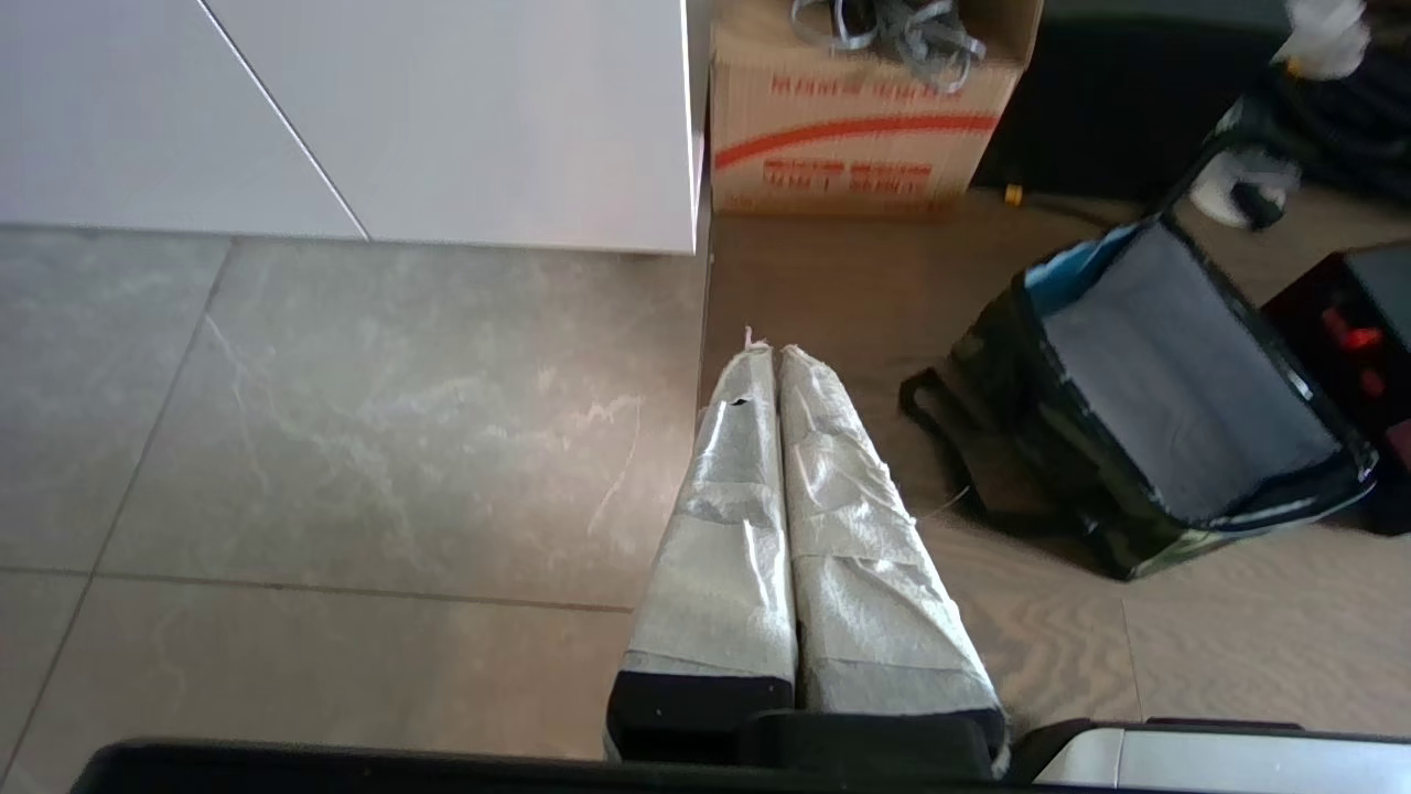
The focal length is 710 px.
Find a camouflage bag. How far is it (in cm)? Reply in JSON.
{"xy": [1177, 437], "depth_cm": 75.4}
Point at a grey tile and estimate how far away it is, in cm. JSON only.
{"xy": [105, 290], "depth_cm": 84.2}
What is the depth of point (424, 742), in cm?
63.6
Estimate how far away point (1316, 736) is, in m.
0.422
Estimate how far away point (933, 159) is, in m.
0.778
